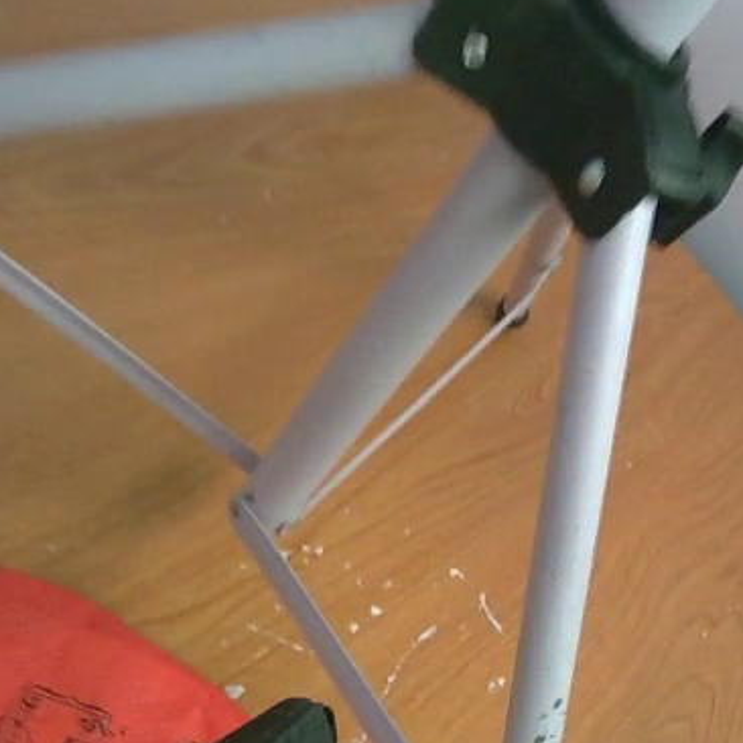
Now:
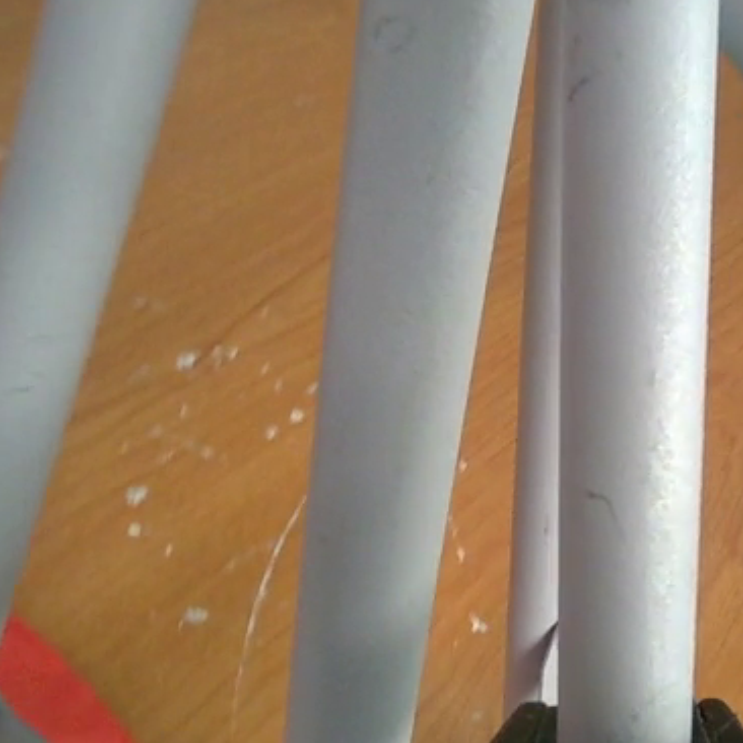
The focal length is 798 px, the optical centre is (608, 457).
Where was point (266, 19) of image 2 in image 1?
[346, 250]
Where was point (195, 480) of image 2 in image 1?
[289, 675]
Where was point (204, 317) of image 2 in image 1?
hidden
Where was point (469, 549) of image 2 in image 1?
hidden
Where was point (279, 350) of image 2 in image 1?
[361, 547]
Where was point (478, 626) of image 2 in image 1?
out of view
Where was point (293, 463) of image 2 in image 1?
[375, 658]
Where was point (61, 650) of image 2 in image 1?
out of view
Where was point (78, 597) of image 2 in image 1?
out of view
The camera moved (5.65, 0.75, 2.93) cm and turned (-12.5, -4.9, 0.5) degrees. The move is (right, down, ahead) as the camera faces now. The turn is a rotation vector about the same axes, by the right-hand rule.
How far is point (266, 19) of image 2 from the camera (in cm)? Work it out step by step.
Same point in image 1: (346, 250)
Lens distortion: small
Without the rotation = (346, 250) rotated by (12.5, 4.9, -0.5) degrees = (399, 60)
Parallax in x = 399 − 266 = 133 px
Pixels from centre = 399 − 608 = -209 px
Depth = (focal length × move right − pixels from centre × move ahead) / parallax = (798 × 5.65 − (-209) × 2.93) / 133 = (4508.7 − (-612.37)) / 133 = 5121.07 / 133 = 38.5 cm
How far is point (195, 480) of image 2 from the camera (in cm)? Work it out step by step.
Same point in image 1: (289, 675)
Lens distortion: small
Without the rotation = (289, 675) rotated by (12.5, 4.9, -0.5) degrees = (376, 494)
Parallax in x = 376 − 195 = 181 px
Pixels from centre = 376 − 608 = -232 px
Depth = (focal length × move right − pixels from centre × move ahead) / parallax = (798 × 5.65 − (-232) × 2.93) / 181 = (4508.7 − (-679.76)) / 181 = 5188.46 / 181 = 28.7 cm
